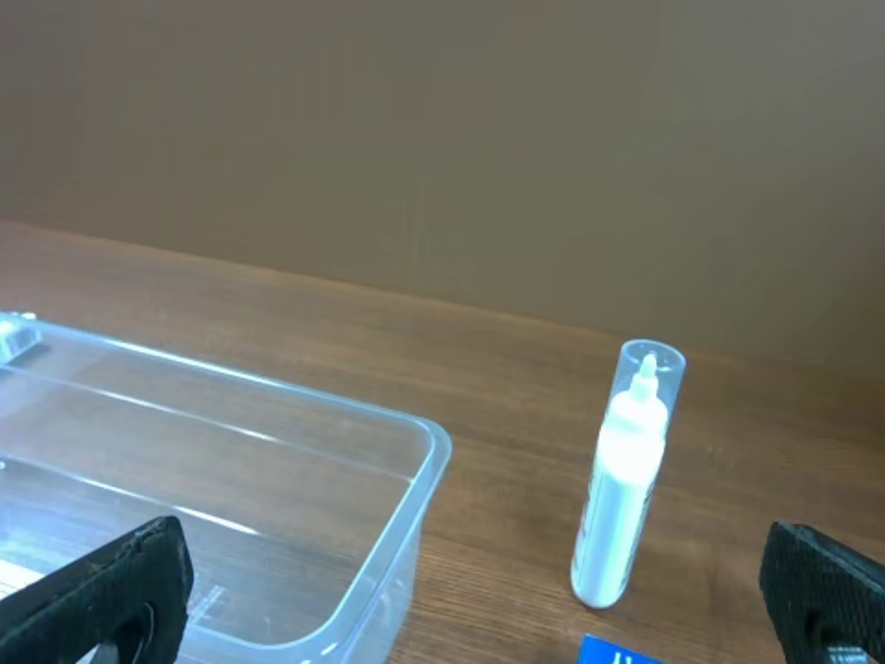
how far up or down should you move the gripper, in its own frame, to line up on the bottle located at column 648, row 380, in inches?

Shift 2.4 in down.

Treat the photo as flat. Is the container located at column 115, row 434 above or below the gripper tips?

The container located at column 115, row 434 appears above the gripper tips in the photo.

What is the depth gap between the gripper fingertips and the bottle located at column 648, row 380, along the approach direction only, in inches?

Roughly 6.5 in.

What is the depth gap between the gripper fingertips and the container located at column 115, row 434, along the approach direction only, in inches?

Roughly 9.9 in.

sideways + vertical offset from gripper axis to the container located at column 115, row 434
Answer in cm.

You'd move 24.9 cm left and 15.2 cm down.

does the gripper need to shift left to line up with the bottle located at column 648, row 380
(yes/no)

No.

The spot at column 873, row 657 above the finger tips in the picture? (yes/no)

No.

